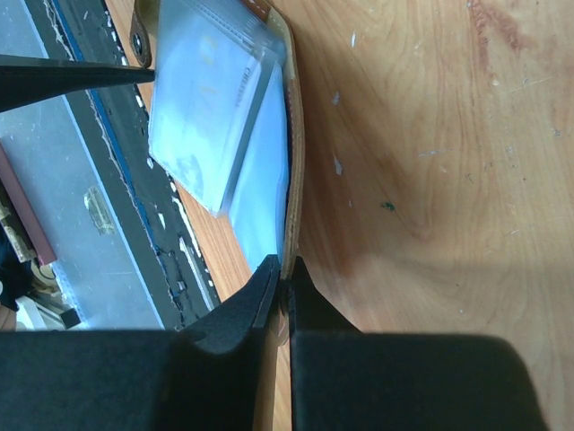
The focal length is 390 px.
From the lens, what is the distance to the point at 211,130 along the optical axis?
0.566 ft

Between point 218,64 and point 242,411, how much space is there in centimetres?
13.1

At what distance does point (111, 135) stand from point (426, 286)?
0.255 m

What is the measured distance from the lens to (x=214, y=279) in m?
0.264

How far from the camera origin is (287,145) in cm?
14.4

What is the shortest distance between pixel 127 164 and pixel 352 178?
0.683 feet

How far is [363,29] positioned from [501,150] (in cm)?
5.8

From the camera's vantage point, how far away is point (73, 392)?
3.1 cm

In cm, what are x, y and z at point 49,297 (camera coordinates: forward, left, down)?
(81.7, 49.4, 17.1)

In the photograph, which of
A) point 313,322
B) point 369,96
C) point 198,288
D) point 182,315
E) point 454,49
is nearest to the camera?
point 313,322

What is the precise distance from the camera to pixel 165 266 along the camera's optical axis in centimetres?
31.2

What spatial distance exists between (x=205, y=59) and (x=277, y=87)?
0.116 ft

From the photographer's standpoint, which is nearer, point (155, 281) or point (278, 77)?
point (278, 77)

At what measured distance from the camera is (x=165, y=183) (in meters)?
0.265

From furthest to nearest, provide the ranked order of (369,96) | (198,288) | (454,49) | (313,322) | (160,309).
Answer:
(160,309) > (198,288) > (369,96) > (454,49) > (313,322)

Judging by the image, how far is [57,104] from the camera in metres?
0.351

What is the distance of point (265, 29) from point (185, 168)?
0.267 ft

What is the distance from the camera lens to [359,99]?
135mm

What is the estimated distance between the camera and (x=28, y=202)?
586 mm

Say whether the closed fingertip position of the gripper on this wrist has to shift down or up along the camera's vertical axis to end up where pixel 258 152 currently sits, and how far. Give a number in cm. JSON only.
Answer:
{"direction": "up", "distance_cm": 4.5}

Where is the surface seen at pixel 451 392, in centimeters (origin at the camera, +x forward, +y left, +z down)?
(3.0, -1.3, 1.4)

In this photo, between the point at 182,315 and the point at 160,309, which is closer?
the point at 182,315

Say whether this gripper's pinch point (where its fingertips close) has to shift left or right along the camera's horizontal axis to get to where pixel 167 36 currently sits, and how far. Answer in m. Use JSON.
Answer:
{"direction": "left", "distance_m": 0.050}

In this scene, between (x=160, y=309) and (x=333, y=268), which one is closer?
(x=333, y=268)

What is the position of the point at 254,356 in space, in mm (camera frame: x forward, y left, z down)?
(66, 6, 24)

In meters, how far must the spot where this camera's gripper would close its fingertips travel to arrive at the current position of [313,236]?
0.032

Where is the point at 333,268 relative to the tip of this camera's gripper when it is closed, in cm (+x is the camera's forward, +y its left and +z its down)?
(2.7, -2.2, 0.6)
